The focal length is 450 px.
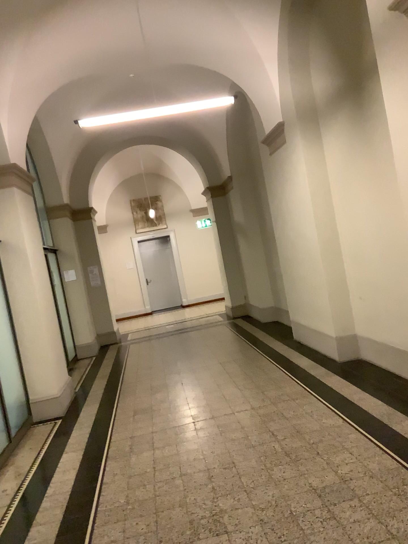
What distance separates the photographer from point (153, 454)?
3.72 meters

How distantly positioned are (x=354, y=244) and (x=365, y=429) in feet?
6.71

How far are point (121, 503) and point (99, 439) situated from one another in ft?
4.12

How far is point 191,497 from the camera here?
2.98 m

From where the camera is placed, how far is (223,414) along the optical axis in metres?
4.34

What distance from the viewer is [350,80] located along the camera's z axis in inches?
171

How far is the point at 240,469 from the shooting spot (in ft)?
10.6

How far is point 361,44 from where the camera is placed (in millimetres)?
4004

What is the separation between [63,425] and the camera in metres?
4.90

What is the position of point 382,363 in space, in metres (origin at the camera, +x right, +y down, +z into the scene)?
(1.91, 1.03, 4.82)

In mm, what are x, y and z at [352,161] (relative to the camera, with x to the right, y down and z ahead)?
(1520, -1061, 4602)

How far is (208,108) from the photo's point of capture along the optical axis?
4336 mm

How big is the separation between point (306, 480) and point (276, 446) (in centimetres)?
56

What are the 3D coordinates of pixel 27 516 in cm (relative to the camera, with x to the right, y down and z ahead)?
(-121, 173, 313)

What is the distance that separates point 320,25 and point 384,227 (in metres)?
2.13

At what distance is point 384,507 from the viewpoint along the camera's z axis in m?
2.53
